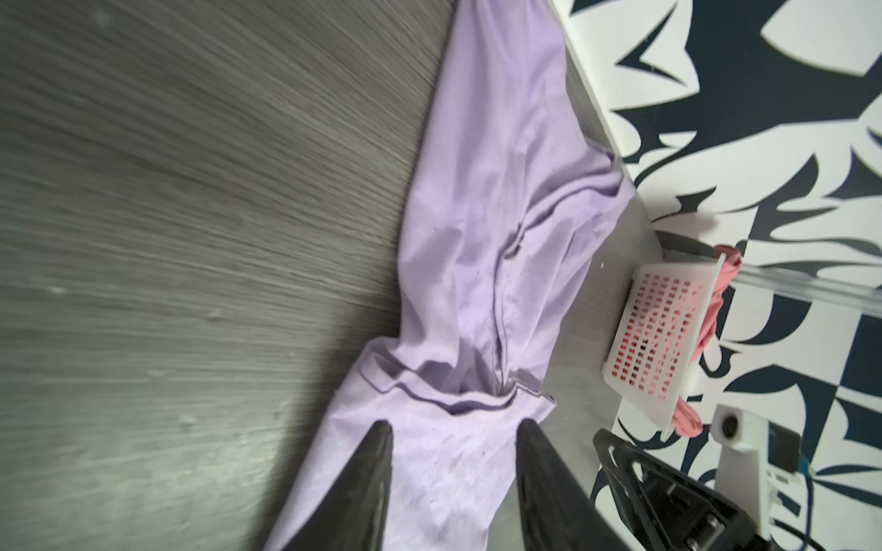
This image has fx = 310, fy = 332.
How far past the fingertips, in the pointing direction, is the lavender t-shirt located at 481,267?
Counting only the direction the gripper points, the lavender t-shirt located at 481,267 is ahead of the jaw tips by 122 mm.
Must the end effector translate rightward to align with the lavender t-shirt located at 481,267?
yes
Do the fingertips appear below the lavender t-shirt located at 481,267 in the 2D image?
Yes.
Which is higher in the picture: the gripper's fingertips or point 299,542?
In the picture, the gripper's fingertips appear higher than point 299,542.
